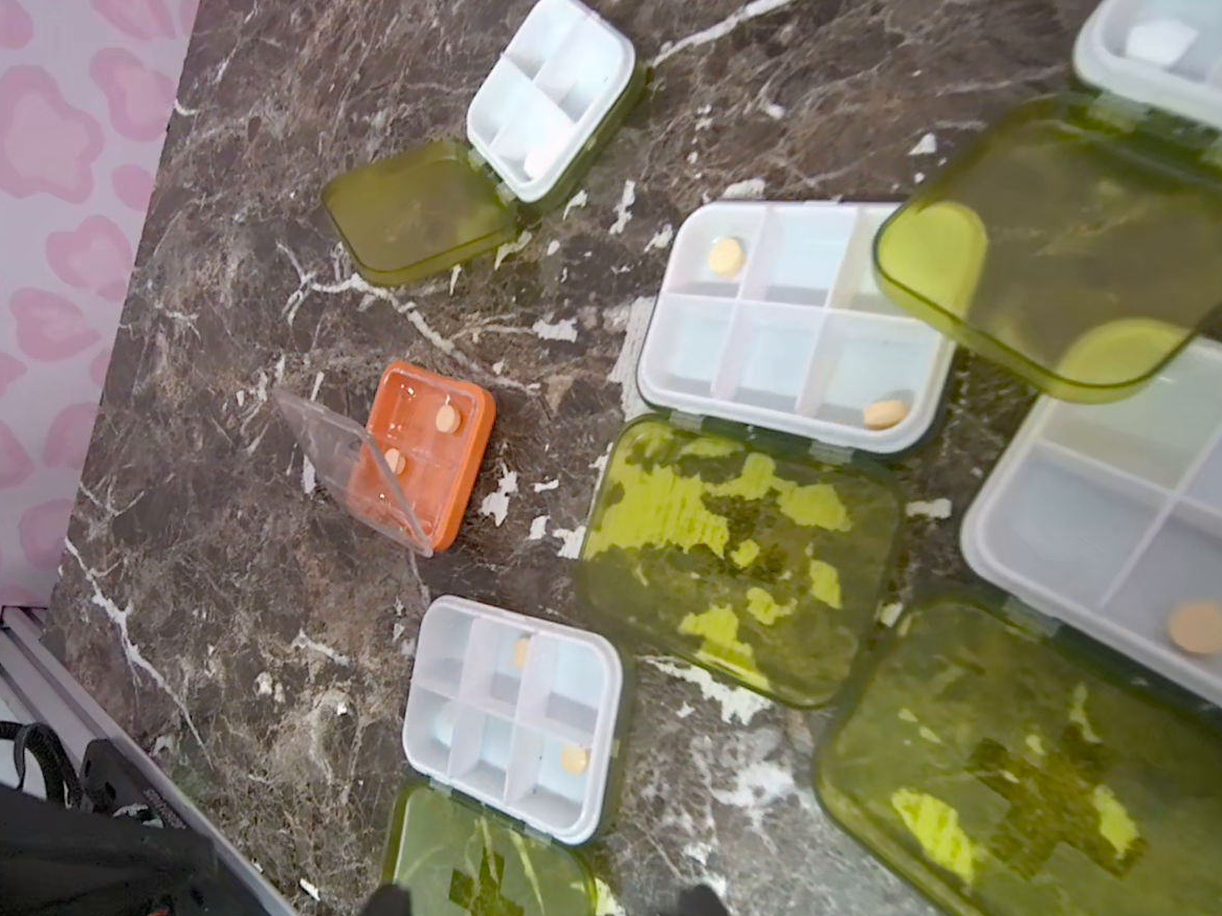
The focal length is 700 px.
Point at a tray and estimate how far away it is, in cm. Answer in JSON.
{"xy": [776, 347], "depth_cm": 21.5}
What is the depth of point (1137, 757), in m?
0.167
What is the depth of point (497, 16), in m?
0.336
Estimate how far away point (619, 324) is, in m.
0.271
